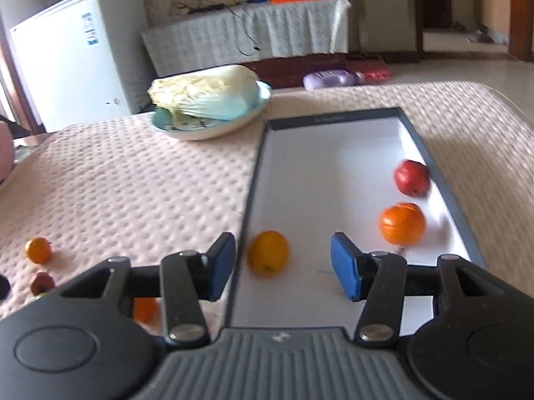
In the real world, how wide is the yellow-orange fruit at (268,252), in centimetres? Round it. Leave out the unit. 3
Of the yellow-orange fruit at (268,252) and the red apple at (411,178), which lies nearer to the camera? yellow-orange fruit
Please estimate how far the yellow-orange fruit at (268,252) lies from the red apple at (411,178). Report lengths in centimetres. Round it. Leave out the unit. 15
